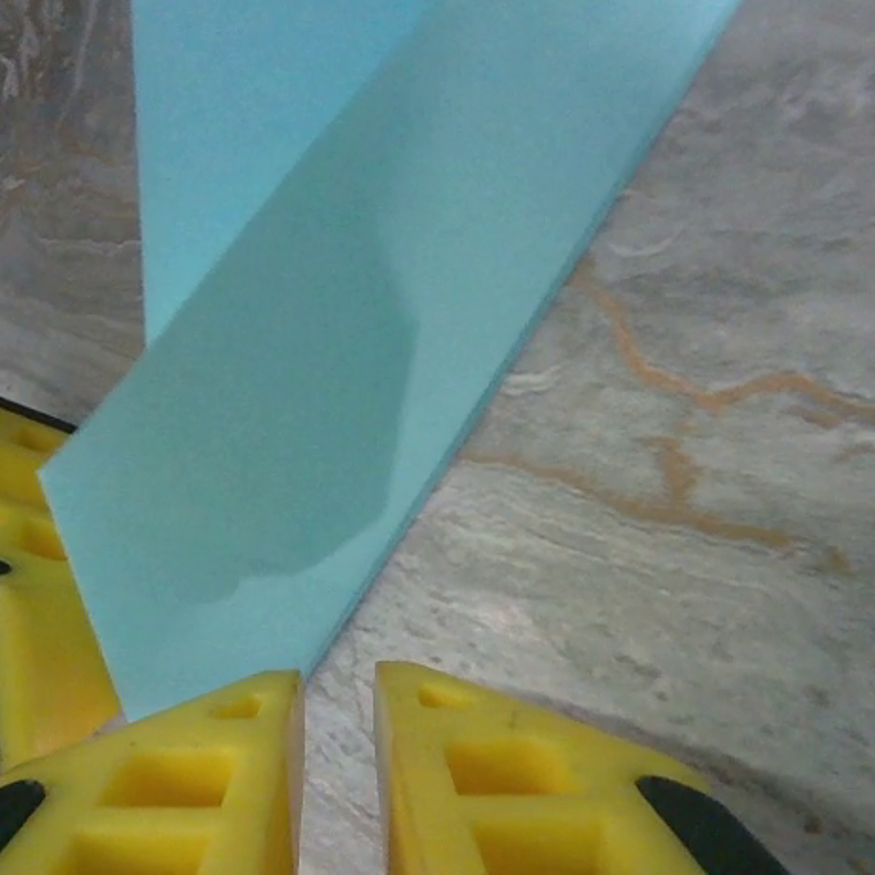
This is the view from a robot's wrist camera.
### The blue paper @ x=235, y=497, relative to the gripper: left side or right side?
Pretty sure it's left.

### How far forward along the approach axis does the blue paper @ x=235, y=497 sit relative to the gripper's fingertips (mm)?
Looks like 41 millimetres.

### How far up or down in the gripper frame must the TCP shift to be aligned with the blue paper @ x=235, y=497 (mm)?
Go 5 millimetres up.

